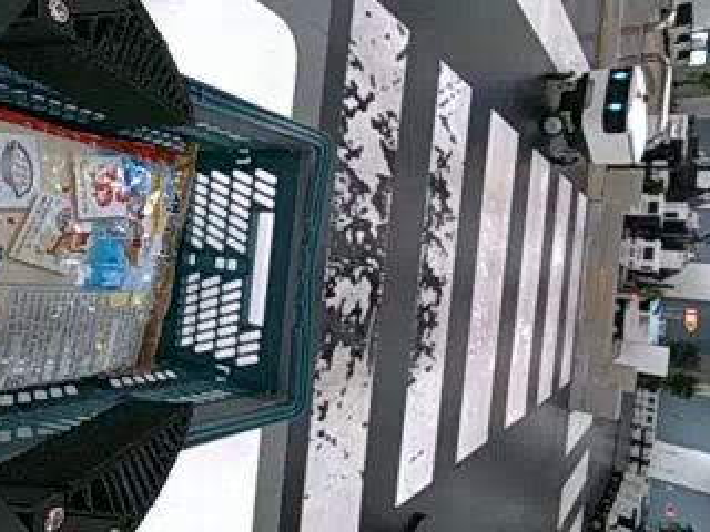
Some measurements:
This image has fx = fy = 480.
**From where this photo was taken, how far away is the spot at pixel 702,196? Give it in m. Just the number.**
9.00

**which is nearer, the spot at pixel 433,486 or the spot at pixel 396,80**
spot at pixel 396,80

**Is the spot at pixel 373,320 nearer the camera than the spot at pixel 564,411 is? Write 1 for yes and 0 for no.**
1

